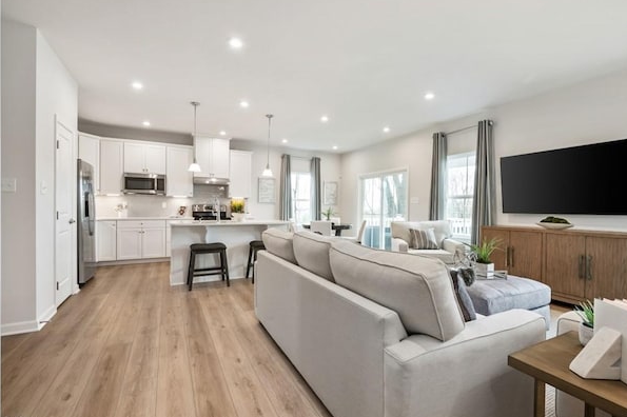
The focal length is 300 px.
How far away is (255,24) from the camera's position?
2601mm

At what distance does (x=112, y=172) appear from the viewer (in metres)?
5.78

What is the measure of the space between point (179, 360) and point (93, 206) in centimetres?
341

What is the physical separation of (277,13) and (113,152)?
4861 mm

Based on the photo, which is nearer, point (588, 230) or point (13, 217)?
point (13, 217)

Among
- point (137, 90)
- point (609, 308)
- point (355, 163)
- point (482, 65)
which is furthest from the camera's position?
point (355, 163)

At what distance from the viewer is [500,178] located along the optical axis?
4.48 meters

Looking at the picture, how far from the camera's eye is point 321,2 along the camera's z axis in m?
2.31

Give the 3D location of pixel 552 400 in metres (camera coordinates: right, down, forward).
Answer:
(1.43, 1.15, 1.76)

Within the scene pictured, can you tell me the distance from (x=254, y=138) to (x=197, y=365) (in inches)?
217

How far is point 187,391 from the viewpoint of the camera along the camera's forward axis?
1.85m

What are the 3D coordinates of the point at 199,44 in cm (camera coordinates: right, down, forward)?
(-109, -157, 291)

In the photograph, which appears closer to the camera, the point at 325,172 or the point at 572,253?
the point at 572,253

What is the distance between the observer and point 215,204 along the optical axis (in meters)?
6.60

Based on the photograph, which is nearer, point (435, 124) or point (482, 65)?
point (482, 65)

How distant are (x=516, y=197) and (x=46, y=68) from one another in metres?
5.74

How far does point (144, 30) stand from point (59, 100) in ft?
4.84

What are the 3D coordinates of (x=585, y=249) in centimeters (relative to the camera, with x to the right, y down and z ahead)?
(297, 44, 322)

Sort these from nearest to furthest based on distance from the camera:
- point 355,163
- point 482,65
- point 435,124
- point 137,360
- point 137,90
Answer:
1. point 137,360
2. point 482,65
3. point 137,90
4. point 435,124
5. point 355,163

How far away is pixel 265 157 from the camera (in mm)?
7508

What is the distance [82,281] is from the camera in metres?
4.10

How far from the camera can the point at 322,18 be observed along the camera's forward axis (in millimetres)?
2493

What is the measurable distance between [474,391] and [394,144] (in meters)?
6.01
